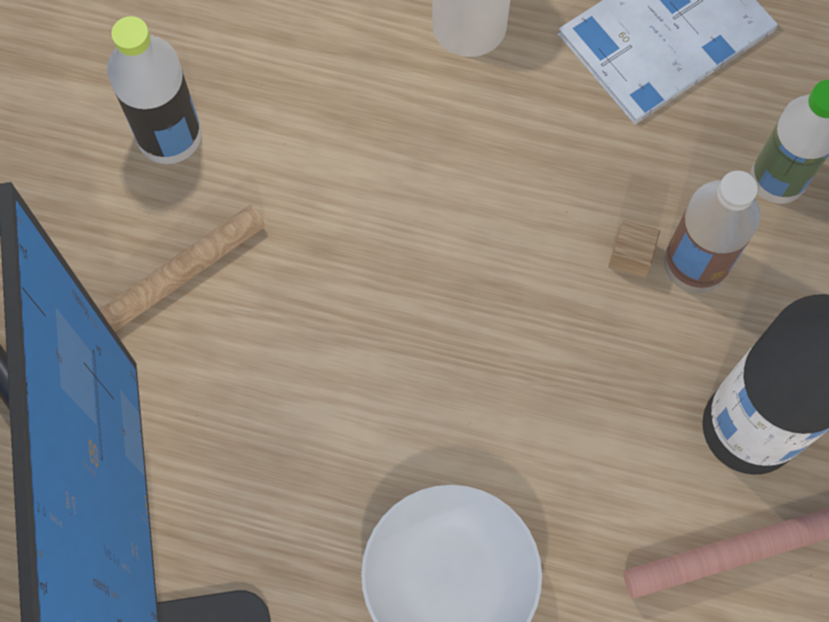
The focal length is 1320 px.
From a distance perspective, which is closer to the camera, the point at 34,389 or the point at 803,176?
the point at 34,389

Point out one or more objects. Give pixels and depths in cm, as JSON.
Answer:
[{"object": "bowl", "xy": [451, 560], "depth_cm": 114.4}, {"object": "bottle", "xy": [712, 232], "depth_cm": 111.0}]

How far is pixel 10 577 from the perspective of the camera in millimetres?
1143

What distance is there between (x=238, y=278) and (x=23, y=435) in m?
0.525

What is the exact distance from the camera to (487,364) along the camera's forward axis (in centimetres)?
120.6

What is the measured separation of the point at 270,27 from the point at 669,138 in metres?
0.409

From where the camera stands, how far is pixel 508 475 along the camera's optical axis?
1173mm

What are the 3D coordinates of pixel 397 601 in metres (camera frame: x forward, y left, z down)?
(1.128, 0.015, 0.248)

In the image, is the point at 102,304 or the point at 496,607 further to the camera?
the point at 102,304

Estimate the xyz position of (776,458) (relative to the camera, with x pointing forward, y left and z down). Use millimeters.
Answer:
(1111, -305, 124)

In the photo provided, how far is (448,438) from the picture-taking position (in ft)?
3.882

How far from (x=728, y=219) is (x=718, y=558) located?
0.945 feet

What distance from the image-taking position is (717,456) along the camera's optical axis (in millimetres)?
1173

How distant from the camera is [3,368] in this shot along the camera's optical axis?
1.177m

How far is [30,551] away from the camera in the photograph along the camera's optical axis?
2.292 feet

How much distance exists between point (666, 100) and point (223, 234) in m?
0.447

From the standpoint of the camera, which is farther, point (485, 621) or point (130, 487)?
point (485, 621)

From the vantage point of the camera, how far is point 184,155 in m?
1.264
